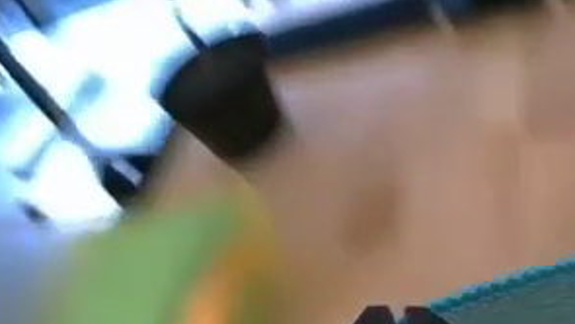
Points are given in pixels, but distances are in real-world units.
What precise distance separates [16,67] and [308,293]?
9.406ft

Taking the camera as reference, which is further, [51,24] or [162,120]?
[51,24]

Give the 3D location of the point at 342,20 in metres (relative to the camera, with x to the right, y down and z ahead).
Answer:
(0.064, -0.159, 0.738)

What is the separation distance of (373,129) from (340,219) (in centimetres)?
11.1

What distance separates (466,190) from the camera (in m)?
0.476

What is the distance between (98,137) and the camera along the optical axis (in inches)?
116.72

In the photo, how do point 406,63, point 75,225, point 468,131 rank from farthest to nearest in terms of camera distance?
point 75,225 > point 406,63 > point 468,131

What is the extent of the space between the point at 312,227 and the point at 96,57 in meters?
3.342

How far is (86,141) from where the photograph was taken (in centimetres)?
298.9

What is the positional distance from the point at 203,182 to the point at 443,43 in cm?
27.9

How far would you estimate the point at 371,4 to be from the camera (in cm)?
73.3

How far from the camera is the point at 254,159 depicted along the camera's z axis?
63.5cm

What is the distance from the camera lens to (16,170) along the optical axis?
122.35 inches

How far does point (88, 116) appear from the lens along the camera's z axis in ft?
10.391

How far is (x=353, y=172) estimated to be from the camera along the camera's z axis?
0.553 meters

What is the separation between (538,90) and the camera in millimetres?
524

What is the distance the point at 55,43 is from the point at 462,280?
3.886 meters

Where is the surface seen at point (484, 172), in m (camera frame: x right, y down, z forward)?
(0.154, 0.009, 0.481)

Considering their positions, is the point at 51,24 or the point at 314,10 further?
the point at 51,24

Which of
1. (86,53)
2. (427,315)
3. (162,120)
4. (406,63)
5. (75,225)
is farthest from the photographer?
(86,53)

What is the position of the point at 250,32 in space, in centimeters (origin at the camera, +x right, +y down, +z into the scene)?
(-3.3, -12.2, 62.5)

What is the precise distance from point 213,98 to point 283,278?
175 millimetres

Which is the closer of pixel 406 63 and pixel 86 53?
pixel 406 63
